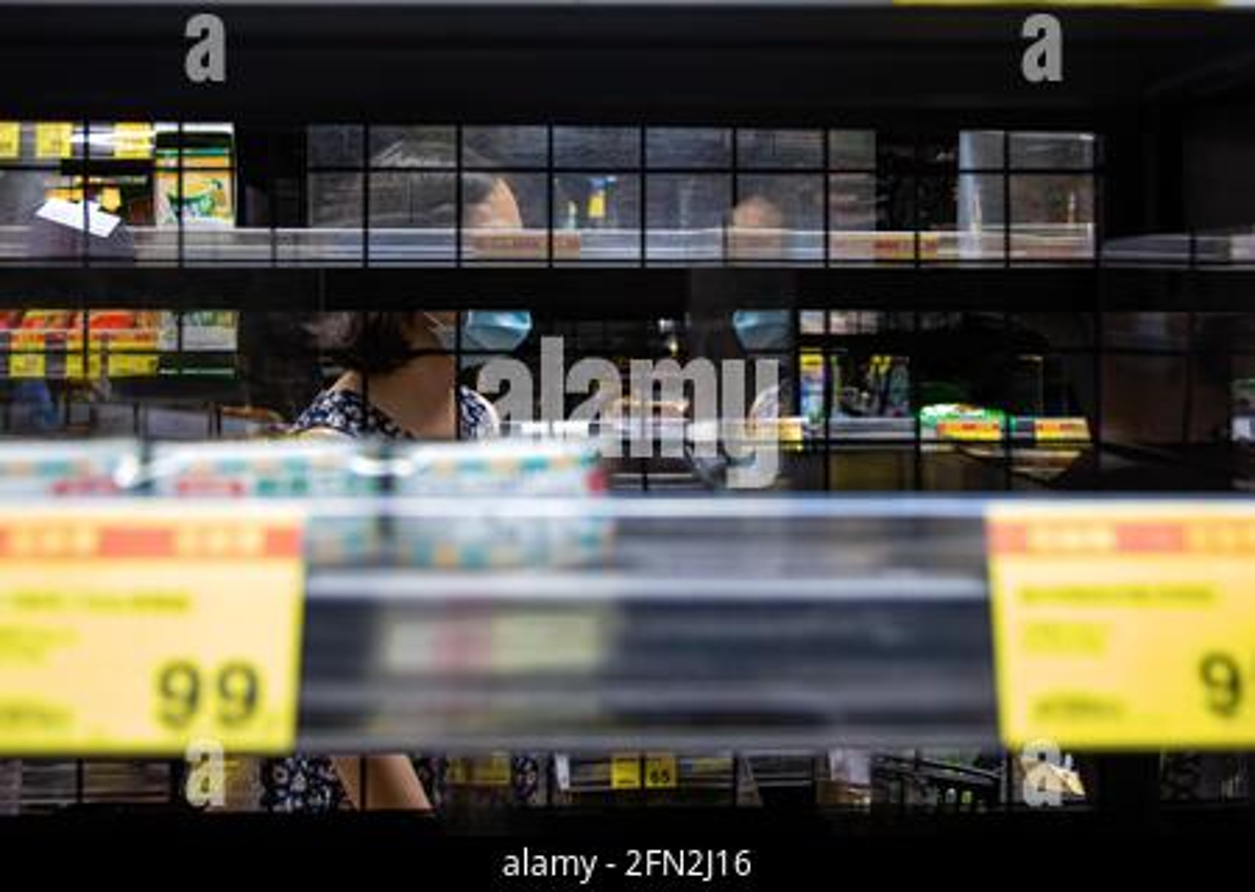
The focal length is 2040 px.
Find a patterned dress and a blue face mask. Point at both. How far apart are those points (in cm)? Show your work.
Patterned dress: pixel (316, 767), depth: about 221.3 cm
Blue face mask: pixel (486, 330), depth: about 234.4 cm
Gap in the image plane: about 51.3 cm
Depth gap = 234.4 - 221.3 = 13.1 cm
Total distance = sqrt(gap in the image plane^2 + depth gap^2) = sqrt(51.3^2 + 13.1^2) = 52.9 cm
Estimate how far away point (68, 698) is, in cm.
135.2
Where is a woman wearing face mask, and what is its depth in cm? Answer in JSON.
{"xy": [397, 411], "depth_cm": 232.6}
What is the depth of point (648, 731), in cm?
135.5
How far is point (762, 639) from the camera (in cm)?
138.0
